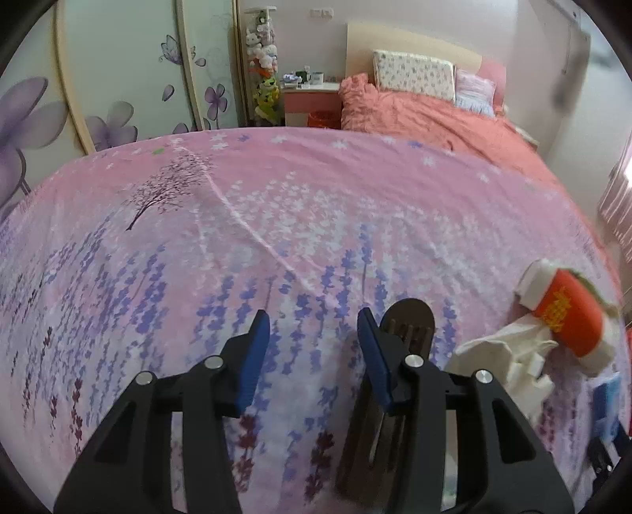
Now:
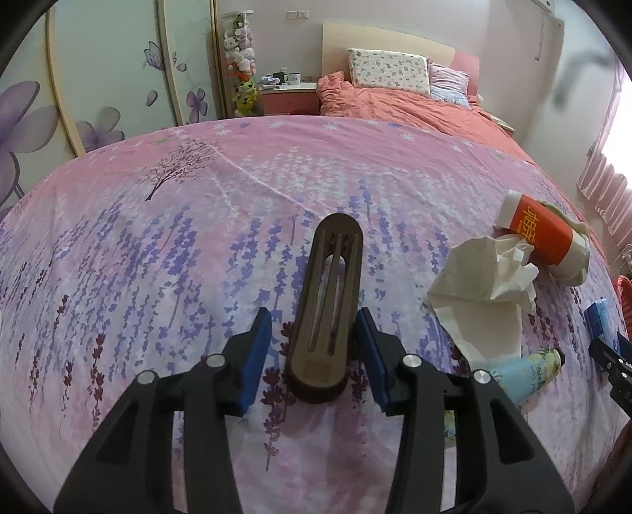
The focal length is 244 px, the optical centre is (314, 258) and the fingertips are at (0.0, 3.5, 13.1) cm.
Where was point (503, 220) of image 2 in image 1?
[529, 298]
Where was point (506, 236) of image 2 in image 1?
[528, 319]
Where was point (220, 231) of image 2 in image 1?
[189, 287]
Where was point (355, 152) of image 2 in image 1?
[364, 183]
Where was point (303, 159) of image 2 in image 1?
[298, 191]
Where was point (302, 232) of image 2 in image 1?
[278, 302]
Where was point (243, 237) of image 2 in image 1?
[212, 299]
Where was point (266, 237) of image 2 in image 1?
[237, 304]
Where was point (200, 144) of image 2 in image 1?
[192, 161]
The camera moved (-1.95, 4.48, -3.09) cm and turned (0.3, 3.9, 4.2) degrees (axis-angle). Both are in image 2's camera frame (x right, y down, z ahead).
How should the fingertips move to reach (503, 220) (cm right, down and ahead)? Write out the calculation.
Match in image 1: (529, 298)
Lens distortion: too large to triangulate
Estimated depth ≈ 14.2 cm
Right of the camera ≈ 14.4 cm
Down from the camera ≈ -2.8 cm
Offset = (right, down, depth) - fingertips = (14.4, -2.8, 14.2) - (0.0, 3.5, 13.1) = (14.4, -6.3, 1.1) cm
If I closed now, would that point be between the fingertips? no
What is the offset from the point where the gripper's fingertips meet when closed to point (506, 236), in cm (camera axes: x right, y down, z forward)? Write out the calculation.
Match in image 1: (528, 319)
Lens distortion: too large to triangulate
Estimated depth ≈ 13.7 cm
Right of the camera ≈ 14.2 cm
Down from the camera ≈ -1.6 cm
Offset = (right, down, depth) - fingertips = (14.2, -1.6, 13.7) - (0.0, 3.5, 13.1) = (14.2, -5.1, 0.6) cm
If I closed now, would that point be between the fingertips? no
